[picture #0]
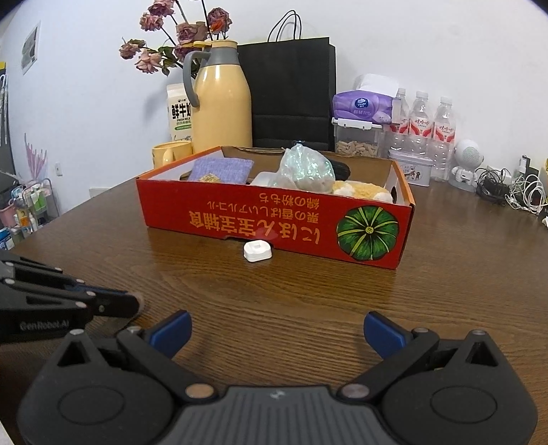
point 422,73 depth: 532 mm.
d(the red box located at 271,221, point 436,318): 184 mm.
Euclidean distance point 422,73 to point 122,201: 767 mm.
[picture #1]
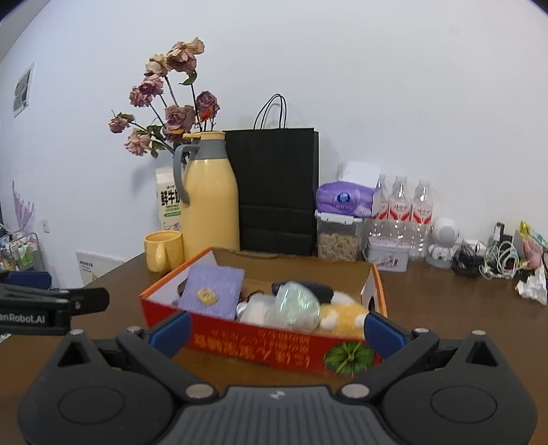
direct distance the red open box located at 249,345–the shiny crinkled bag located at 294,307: 76 mm.
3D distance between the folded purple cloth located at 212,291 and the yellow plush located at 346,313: 204 mm.
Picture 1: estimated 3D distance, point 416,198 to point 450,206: 121 mm.
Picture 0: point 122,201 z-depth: 461 mm.
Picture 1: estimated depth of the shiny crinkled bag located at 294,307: 276 mm.
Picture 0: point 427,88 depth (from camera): 544 mm.
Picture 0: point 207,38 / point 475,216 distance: 727 mm.
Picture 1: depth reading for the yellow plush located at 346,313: 321 mm.
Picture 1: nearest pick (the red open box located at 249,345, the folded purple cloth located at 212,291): The red open box.
